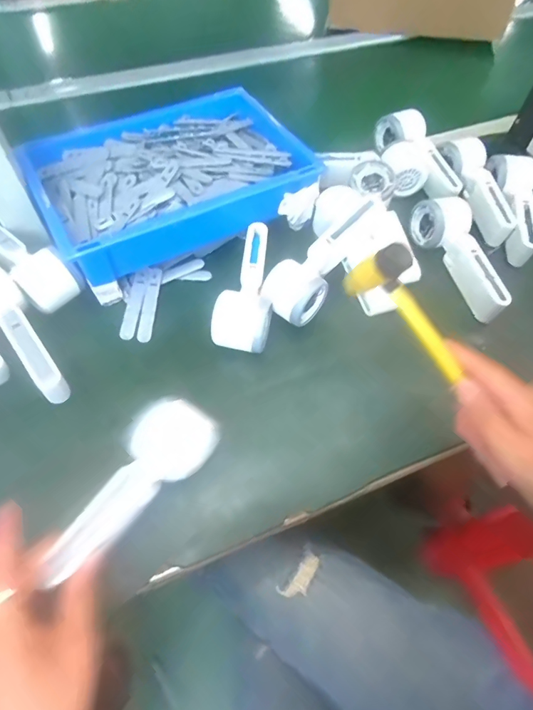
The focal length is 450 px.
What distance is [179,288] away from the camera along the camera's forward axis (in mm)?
528

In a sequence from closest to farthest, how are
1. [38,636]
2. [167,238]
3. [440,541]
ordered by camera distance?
1. [38,636]
2. [167,238]
3. [440,541]

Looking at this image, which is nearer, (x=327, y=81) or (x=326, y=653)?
(x=326, y=653)

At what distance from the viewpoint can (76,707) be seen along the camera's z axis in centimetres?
28.1

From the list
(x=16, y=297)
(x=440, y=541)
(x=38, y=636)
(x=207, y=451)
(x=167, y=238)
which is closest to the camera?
(x=38, y=636)

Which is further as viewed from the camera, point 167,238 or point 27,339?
point 167,238

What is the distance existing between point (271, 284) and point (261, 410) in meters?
0.140

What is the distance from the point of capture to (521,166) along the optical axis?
0.604 metres

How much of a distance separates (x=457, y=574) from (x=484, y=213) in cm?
74.9

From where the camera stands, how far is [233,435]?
0.436m

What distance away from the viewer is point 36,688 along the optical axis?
0.276 m

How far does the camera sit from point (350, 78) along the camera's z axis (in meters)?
1.034

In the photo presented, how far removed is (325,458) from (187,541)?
14.3 centimetres

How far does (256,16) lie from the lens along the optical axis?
1056 mm

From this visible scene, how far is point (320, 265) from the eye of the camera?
1.627ft

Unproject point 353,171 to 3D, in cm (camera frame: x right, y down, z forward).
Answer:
(10.9, -23.0, 56.8)

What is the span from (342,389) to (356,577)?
20.2cm

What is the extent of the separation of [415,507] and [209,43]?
45.10 inches

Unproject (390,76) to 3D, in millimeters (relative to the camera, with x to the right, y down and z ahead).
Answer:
(272, -613, 999)

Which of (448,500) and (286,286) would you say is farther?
(448,500)

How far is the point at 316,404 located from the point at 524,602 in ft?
2.454

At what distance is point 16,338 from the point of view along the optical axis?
0.433 metres

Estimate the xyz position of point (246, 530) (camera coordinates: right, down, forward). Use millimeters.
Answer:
(-17, 154, 395)
